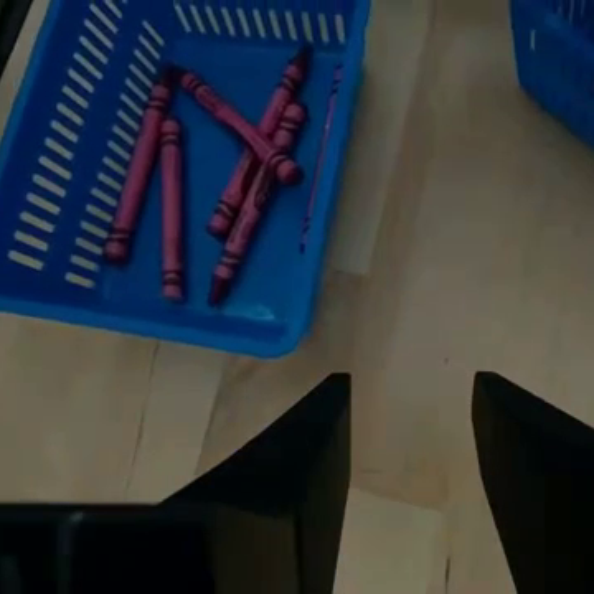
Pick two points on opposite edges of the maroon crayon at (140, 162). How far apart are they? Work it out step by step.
Real size ≈ 8.1 cm
Edges: (113, 262), (163, 82)
Apparent size = √((163 − 113)² + (262 − 82)²) = 187 px
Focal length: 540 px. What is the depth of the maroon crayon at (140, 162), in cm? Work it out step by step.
Depth = focal length × real size ÷ apparent size = 540 × 8.1 ÷ 187 = 23.4 cm
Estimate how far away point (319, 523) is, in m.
0.072
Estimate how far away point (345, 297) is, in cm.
20.9
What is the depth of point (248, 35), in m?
0.233
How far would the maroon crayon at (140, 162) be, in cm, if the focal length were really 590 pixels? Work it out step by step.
Depth = focal length × real size ÷ apparent size = 590 × 8.1 ÷ 187 = 25.6 cm
